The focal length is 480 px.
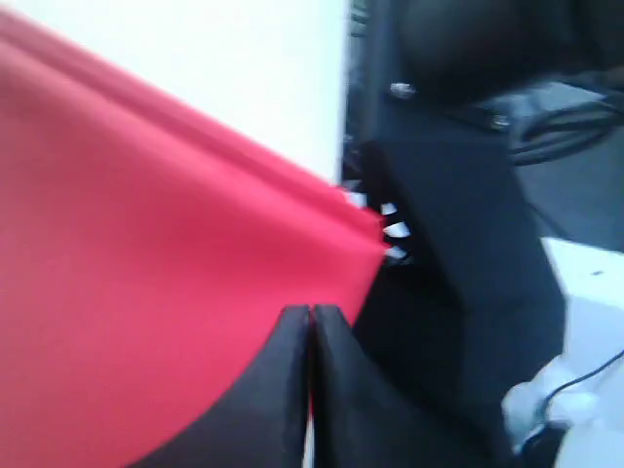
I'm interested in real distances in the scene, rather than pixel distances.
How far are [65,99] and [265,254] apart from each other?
11.4 cm

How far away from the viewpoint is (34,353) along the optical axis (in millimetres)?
217

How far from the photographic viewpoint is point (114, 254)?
0.741 ft

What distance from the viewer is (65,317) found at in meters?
0.221

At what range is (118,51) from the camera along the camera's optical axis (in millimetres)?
231

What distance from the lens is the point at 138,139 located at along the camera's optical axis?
0.729 feet

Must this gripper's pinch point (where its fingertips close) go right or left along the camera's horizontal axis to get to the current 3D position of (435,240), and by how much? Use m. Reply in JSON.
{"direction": "right", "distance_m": 0.070}

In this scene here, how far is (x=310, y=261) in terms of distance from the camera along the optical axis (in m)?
0.236

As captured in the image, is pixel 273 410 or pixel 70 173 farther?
pixel 70 173

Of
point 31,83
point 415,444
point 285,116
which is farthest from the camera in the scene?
point 285,116

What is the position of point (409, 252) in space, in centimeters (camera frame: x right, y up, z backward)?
(6.0, -2.4, -28.9)

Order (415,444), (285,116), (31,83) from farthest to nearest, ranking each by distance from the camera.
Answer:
(285,116) → (31,83) → (415,444)

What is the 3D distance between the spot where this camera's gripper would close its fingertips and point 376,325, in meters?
0.169

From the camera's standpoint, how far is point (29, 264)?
0.216 metres

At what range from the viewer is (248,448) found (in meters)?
0.061

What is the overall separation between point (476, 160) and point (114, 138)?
0.654 feet

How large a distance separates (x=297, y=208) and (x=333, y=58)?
0.309ft

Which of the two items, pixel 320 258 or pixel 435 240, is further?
pixel 435 240

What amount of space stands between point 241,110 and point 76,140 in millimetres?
80

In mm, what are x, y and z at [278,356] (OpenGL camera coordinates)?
(-6, -27, -89)

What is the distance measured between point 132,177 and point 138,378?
0.095 meters

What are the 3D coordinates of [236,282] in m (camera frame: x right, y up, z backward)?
(-0.037, -0.035, -0.238)

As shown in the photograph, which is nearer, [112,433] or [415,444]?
[415,444]

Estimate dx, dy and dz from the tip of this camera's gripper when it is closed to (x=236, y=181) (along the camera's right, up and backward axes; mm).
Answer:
(-37, 47, -112)

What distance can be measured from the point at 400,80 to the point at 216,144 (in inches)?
4.55

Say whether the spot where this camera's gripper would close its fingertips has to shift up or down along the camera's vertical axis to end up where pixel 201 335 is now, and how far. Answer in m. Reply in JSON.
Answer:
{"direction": "down", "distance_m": 0.029}

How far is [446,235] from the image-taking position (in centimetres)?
27.8
